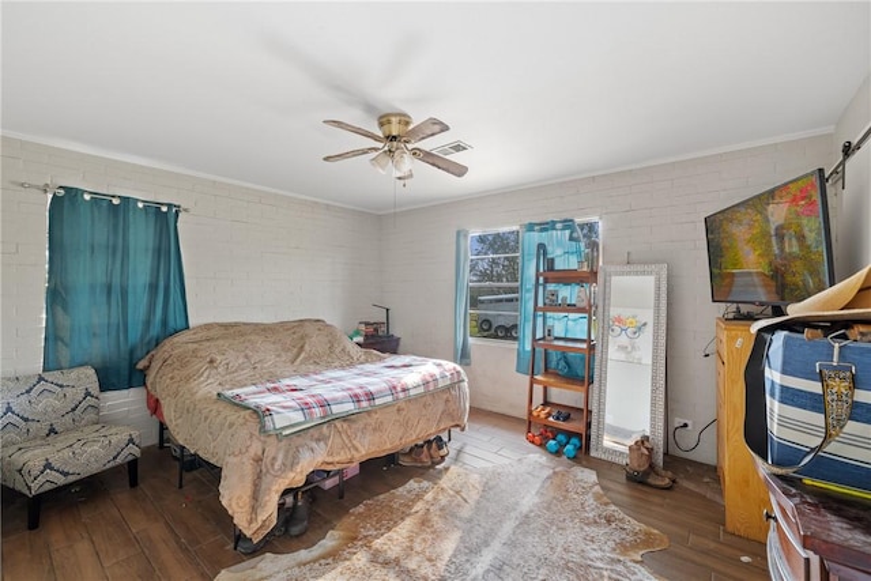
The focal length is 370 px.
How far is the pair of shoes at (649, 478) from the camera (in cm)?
270.7
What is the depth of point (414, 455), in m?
3.00
